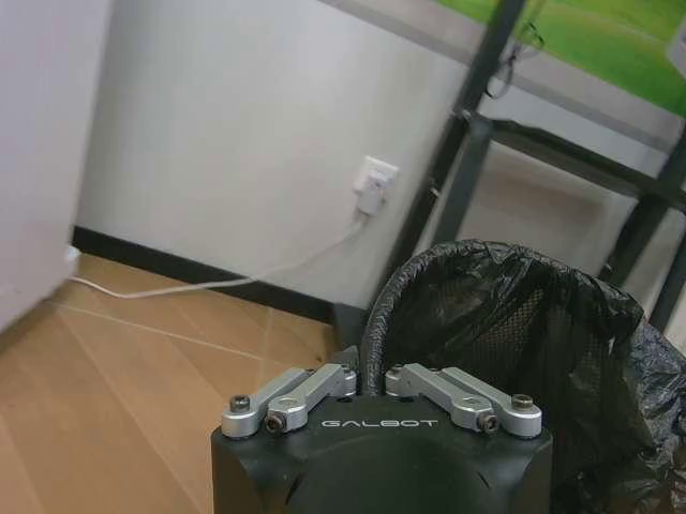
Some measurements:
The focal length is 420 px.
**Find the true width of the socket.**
80 mm

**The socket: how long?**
130 mm

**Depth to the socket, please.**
968 mm

